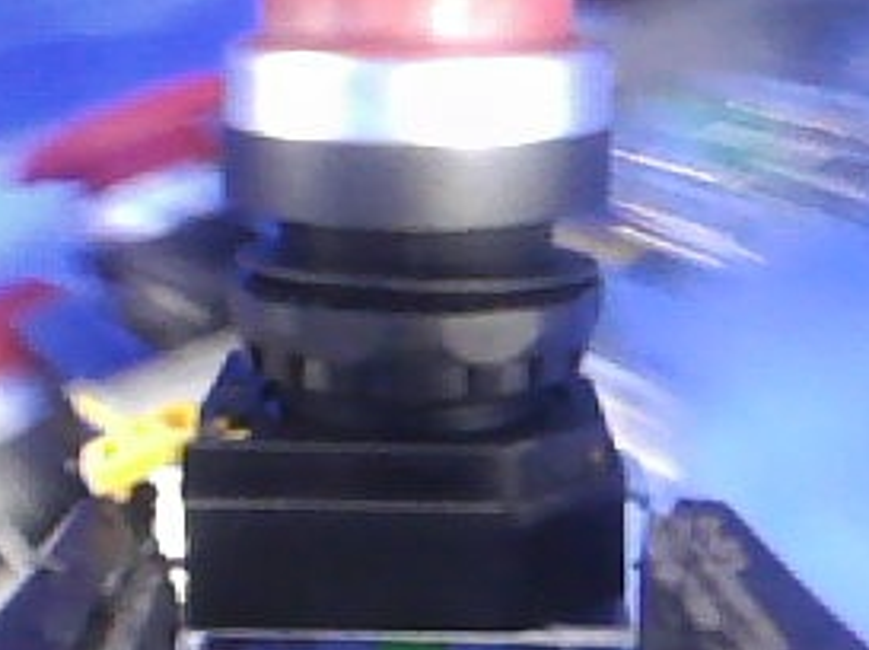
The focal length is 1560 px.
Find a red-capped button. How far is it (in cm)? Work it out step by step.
Pixel: (160, 125)
Edges: (114, 103), (134, 177)
Apparent size = √((134 - 114)² + (177 - 103)²) = 77 px
Actual size ≈ 1.2 cm
Distance = focal length × actual size / apparent size = 1560 × 1.2 / 77 = 24.3 cm
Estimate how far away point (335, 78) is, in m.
0.104
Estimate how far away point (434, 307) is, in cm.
10.9
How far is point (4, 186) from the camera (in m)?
0.267
